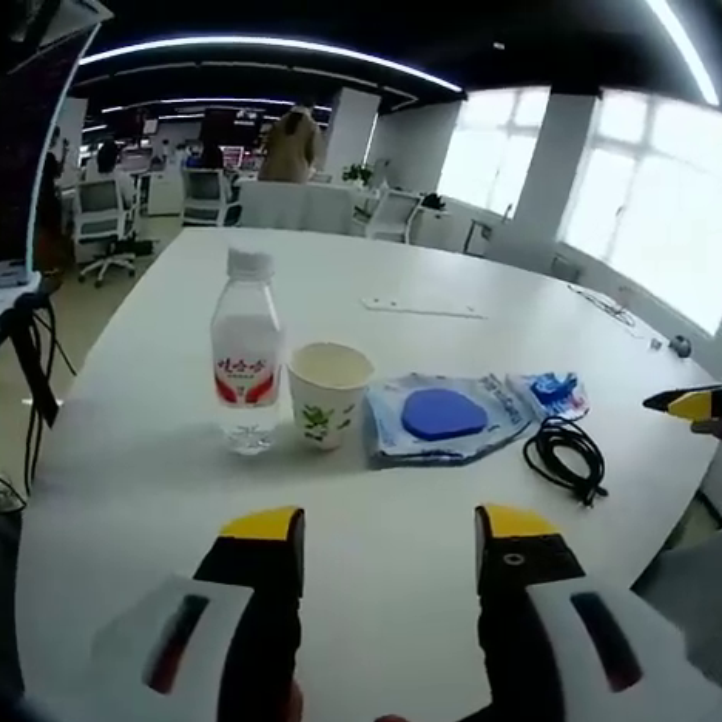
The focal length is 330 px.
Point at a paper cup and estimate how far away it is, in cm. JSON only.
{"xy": [327, 374], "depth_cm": 29.3}
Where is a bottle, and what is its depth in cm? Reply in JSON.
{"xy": [246, 330], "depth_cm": 19.9}
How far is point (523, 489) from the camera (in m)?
0.302
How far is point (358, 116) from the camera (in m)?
4.597
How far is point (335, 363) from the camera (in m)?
0.293
